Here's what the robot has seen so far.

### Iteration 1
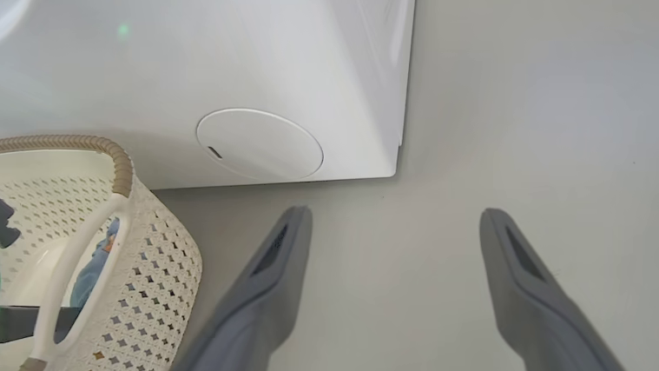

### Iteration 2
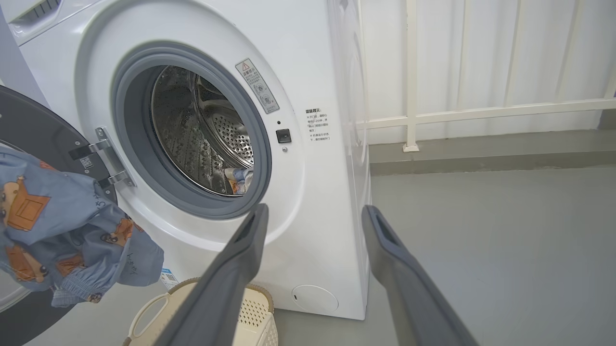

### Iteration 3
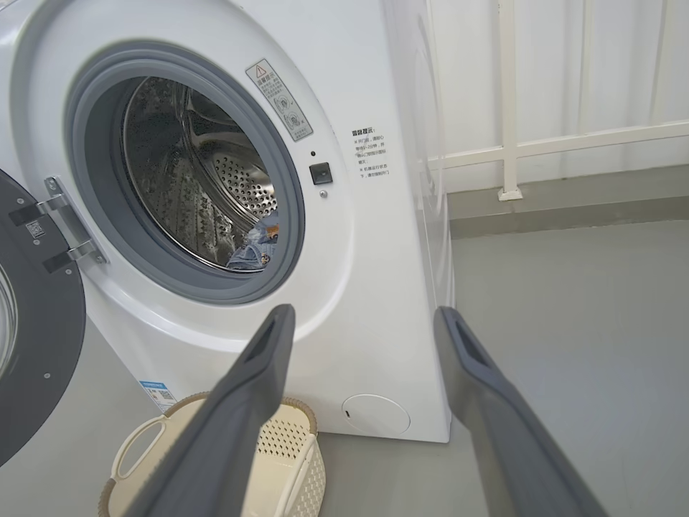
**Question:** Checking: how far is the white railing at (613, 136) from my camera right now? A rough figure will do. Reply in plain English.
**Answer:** The white railing at (613, 136) sits about 0.95m away.

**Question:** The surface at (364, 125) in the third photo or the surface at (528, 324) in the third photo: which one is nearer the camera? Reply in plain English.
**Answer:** The surface at (364, 125) in the third photo is nearer the lens.

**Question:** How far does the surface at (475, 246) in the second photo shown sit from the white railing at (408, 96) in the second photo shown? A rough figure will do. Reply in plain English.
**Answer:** It comes to 0.65m.

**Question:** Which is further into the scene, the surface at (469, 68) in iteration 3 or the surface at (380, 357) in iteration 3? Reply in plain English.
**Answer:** That's the surface at (469, 68) in iteration 3.

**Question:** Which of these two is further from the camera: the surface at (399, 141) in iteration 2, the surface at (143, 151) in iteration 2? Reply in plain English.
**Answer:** Farther: the surface at (399, 141) in iteration 2

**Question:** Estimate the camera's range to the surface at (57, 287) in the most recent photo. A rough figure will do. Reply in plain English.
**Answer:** Around 0.50m.

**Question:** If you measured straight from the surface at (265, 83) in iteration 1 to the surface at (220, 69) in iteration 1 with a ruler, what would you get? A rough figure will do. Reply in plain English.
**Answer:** About 0.03m apart.

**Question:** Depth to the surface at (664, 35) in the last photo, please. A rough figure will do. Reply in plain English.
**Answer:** Looks like 0.82m.

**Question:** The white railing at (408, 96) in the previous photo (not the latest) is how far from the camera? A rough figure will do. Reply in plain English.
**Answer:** It's roughly 1.02m from the lens.

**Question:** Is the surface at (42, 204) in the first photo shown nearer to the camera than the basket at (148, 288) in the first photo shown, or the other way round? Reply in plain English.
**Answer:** The basket at (148, 288) in the first photo shown sits closer.

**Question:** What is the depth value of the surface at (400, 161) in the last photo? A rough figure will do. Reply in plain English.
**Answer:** Maybe 0.33m.

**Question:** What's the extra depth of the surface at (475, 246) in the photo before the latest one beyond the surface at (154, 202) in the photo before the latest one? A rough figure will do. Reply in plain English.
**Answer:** That's about 0.11m.

